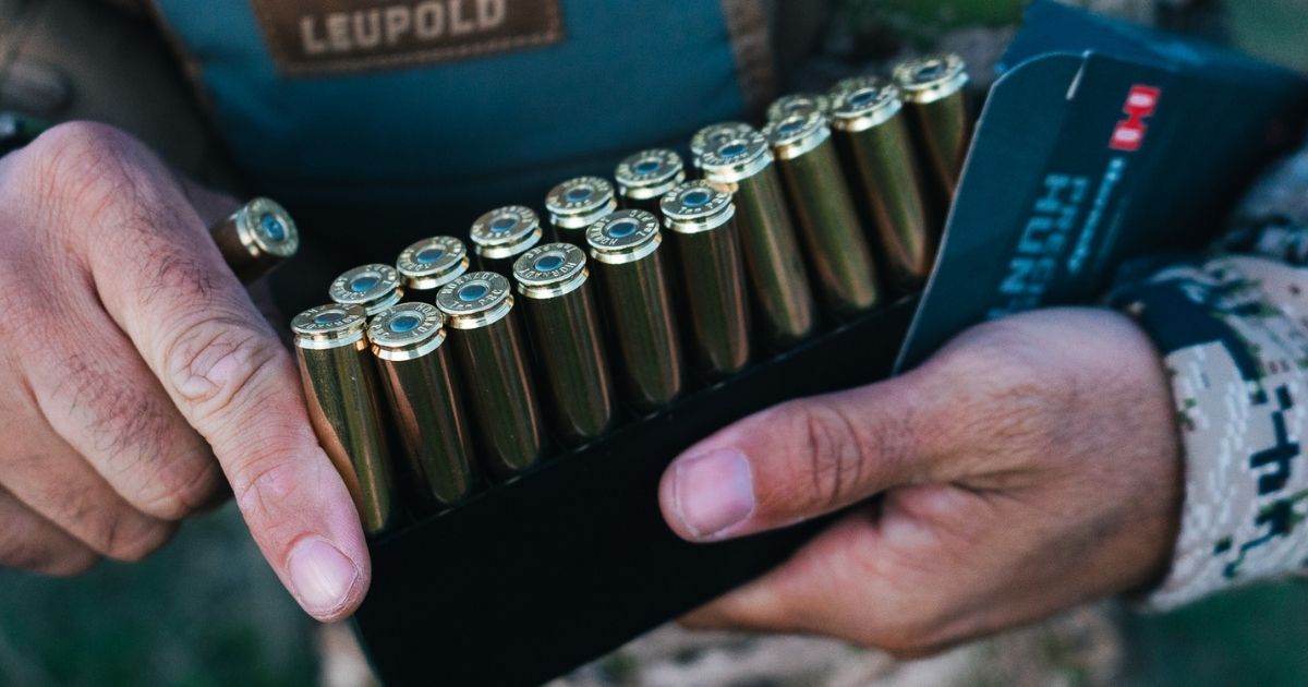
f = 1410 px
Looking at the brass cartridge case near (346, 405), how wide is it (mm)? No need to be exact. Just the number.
13
